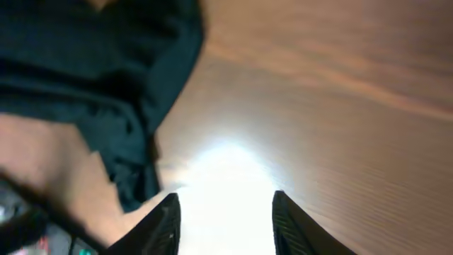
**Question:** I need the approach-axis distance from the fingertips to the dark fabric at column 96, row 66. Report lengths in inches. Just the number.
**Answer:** 11.2

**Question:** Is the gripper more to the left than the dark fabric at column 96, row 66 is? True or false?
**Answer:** False.

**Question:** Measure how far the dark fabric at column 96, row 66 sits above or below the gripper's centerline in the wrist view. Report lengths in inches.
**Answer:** 0.3 up

